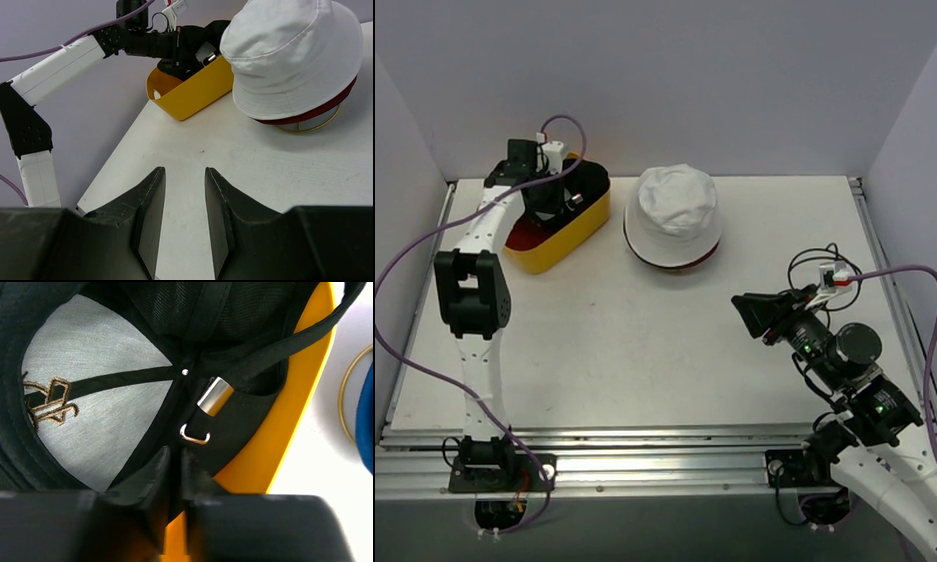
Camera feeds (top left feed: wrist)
Q1. How far must I translate sideways so my jaws align with the maroon hat @ <317, 111>? Spell it out.
A1. Two hundred seventeen millimetres to the right.

Q2. The maroon hat @ <317, 111>: how far in front of the fingers, along the direction the hand points? Spell it out.
A2. One hundred ninety millimetres.

